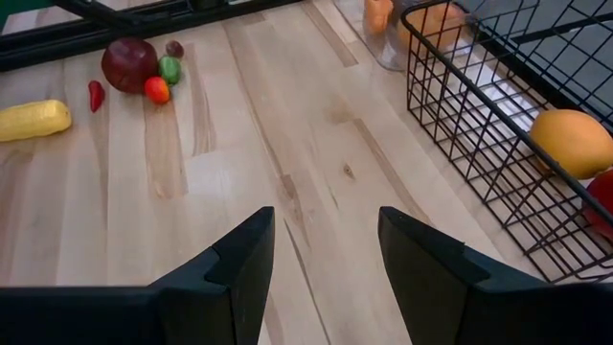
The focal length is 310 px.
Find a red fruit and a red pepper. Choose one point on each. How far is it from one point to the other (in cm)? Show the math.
Red fruit: at (130, 57), depth ≈ 40.0 cm
Red pepper: at (97, 90), depth ≈ 42.8 cm
Gap in the image plane ≈ 7.3 cm
Depth gap = 42.8 - 40.0 = 2.8 cm
Straight-line distance = sqrt(gap in the image plane^2 + depth gap^2) = sqrt(7.3^2 + 2.8^2) = 7.8 cm
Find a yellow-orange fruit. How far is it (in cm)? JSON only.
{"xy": [567, 132], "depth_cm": 29.3}
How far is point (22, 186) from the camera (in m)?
0.35
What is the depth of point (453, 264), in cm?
6.7
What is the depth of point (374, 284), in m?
0.28
